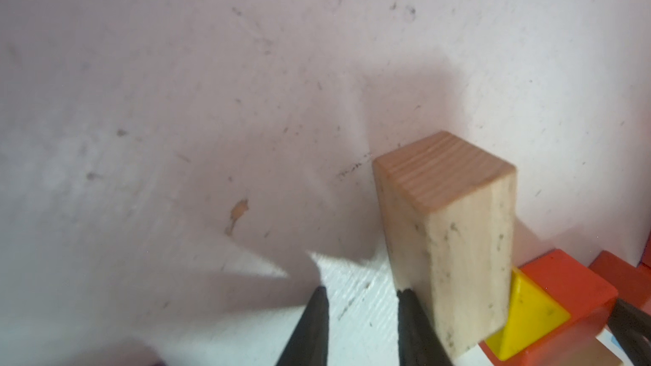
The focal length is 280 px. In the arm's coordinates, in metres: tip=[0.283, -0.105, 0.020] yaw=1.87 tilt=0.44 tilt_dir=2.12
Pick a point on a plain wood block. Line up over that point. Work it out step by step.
Plain wood block: at (449, 245)
Where the gripper would land: (349, 284)
Error right in the picture ≈ 0.015 m
Error up in the picture ≈ 0.034 m
Picture right, in the arm's axes = (cos(yaw), sin(yaw)) = (cos(1.87), sin(1.87)) = (-0.295, 0.956)
Picture up, in the arm's axes = (-sin(yaw), cos(yaw)) = (-0.956, -0.295)
Move = error right × picture right + error up × picture up = 0.015 × (-0.295, 0.956) + 0.034 × (-0.956, -0.295) = (-0.037, 0.004) m
Goal = tip + move = (0.283, -0.105) + (-0.037, 0.004) = (0.246, -0.101) m
Distance to move = √((-0.037)² + 0.004²) = 0.037 m
Lined up to begin with (within 0.02 m)? 0.037 ≥ 0.02, so no
